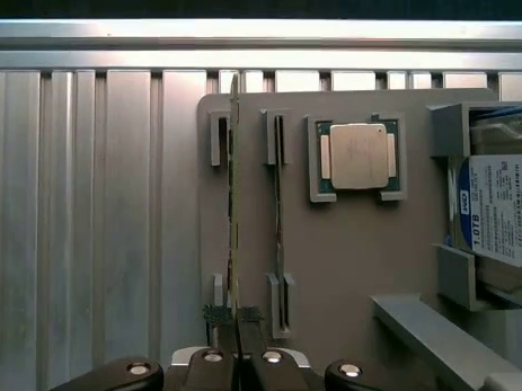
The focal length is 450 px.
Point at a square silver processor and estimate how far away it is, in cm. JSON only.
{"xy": [360, 144], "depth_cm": 29.0}
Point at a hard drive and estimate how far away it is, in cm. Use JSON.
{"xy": [512, 220], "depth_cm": 23.2}
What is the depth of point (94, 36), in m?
0.317
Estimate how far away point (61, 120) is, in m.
0.316
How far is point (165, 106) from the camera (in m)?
0.315
